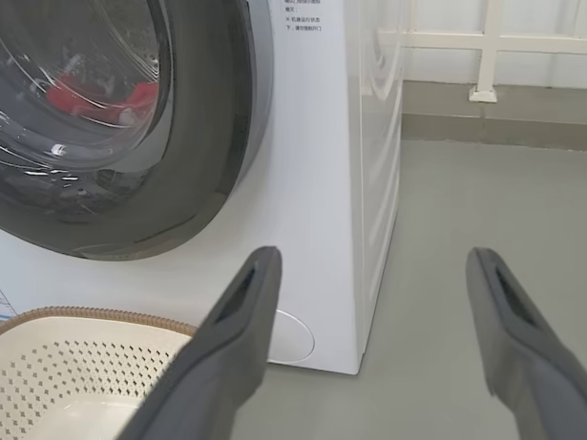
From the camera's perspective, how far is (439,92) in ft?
3.69

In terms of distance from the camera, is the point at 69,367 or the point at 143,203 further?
the point at 69,367

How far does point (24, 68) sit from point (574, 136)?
101.5cm

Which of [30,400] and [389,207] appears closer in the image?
[30,400]

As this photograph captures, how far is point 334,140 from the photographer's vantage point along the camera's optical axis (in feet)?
1.29

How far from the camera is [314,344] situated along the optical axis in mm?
560

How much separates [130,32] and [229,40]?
20.8cm

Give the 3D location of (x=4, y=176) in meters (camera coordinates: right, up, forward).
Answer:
(-0.286, 0.045, 0.502)

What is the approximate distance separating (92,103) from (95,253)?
0.565 ft

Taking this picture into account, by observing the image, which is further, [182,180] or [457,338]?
[457,338]

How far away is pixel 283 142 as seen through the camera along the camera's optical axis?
0.41 metres

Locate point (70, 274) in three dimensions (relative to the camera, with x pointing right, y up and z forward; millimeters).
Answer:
(-269, -65, 616)

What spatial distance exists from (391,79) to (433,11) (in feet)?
1.97

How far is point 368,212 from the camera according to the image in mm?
508

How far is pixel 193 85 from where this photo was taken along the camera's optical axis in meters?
0.36

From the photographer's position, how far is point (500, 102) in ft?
3.50

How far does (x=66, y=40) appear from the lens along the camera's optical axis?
1.713 feet
